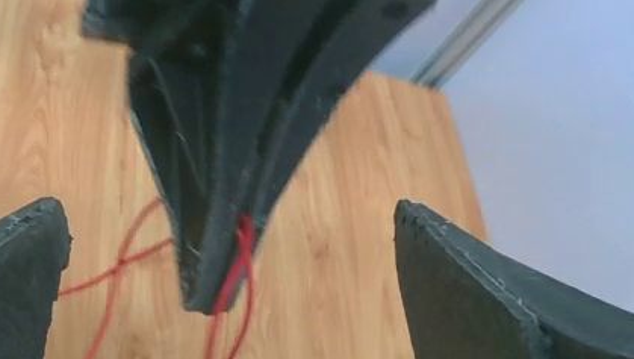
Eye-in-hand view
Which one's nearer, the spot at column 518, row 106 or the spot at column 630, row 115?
The spot at column 630, row 115
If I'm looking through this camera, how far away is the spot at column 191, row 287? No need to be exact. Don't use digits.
Twenty centimetres
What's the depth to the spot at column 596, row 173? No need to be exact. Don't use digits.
Seventy centimetres
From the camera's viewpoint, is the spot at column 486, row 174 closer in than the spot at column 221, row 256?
No
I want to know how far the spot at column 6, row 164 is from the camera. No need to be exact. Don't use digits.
Fifty-six centimetres
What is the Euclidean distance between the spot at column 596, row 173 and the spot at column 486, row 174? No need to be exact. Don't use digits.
Sixteen centimetres
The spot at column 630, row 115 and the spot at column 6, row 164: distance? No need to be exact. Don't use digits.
Sixty centimetres
